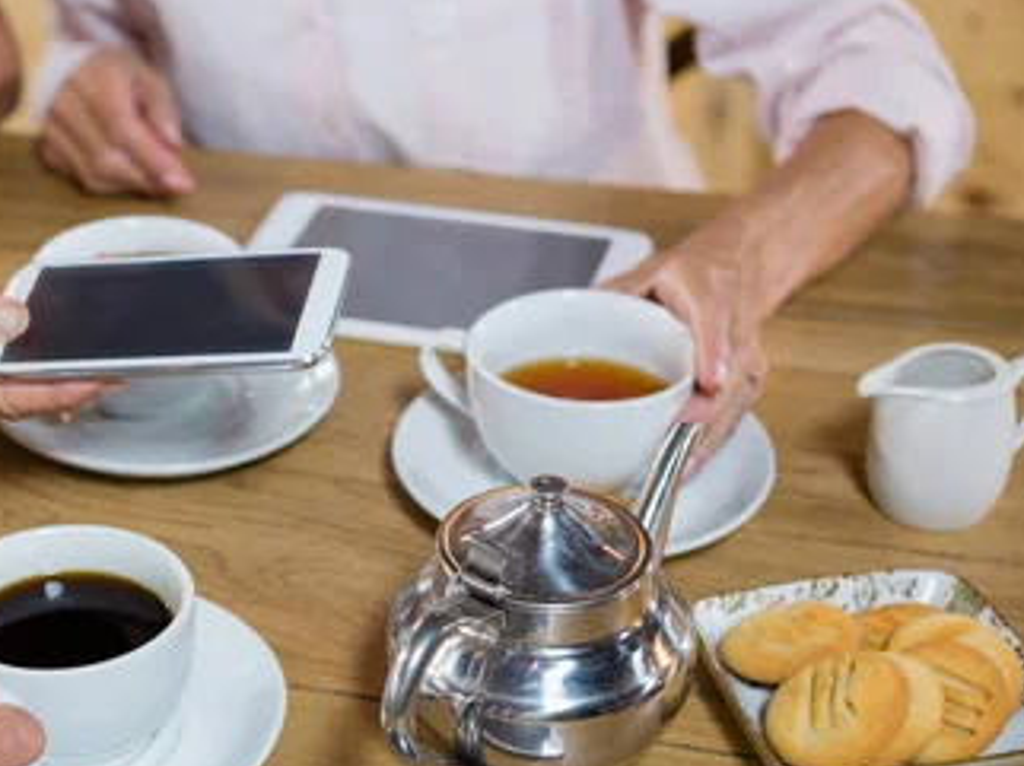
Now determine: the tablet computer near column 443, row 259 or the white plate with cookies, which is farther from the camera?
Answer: The tablet computer
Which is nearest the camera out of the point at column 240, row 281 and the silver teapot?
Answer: The silver teapot
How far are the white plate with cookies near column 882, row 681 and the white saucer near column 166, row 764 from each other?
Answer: 25.6 centimeters
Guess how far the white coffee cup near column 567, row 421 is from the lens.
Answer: 107.7 centimeters
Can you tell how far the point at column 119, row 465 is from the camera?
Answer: 116.1 centimeters
